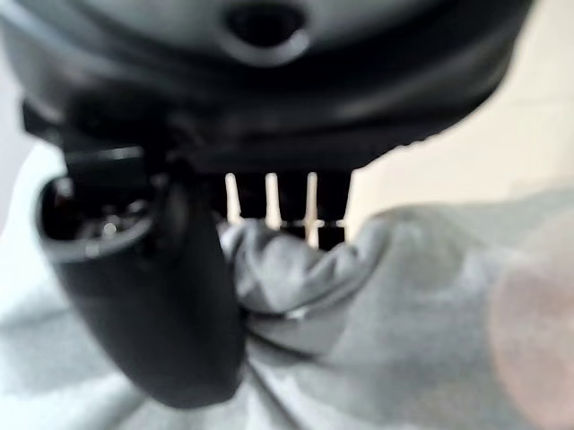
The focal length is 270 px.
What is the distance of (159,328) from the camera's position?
6.9 centimetres

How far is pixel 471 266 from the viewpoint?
0.378 ft

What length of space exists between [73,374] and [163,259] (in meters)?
0.07

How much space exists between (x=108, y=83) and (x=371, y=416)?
13.3cm

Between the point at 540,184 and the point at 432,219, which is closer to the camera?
the point at 432,219

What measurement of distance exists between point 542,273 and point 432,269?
0.05 meters

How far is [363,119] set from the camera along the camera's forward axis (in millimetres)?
61

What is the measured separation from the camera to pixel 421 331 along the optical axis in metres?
0.11

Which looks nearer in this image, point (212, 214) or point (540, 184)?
point (212, 214)

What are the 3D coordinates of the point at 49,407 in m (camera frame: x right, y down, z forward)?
(-0.077, 0.059, 0.086)

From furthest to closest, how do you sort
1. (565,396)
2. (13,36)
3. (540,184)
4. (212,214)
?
(540,184) > (565,396) > (212,214) > (13,36)

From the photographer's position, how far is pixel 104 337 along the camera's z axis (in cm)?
6.8

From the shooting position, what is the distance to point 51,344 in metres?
0.09

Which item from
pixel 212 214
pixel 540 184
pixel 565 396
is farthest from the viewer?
pixel 540 184

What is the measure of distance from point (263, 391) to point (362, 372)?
4.1cm

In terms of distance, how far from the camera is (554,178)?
29.1 cm

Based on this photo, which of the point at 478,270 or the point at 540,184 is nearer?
the point at 478,270

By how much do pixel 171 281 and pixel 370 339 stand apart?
0.08 meters

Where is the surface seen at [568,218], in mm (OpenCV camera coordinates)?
(126, -3, 119)

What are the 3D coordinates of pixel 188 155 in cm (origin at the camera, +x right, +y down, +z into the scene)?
(-2.3, -1.6, 6.4)

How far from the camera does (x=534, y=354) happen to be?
0.358ft

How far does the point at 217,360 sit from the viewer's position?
0.278ft

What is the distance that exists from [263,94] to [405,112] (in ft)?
0.11
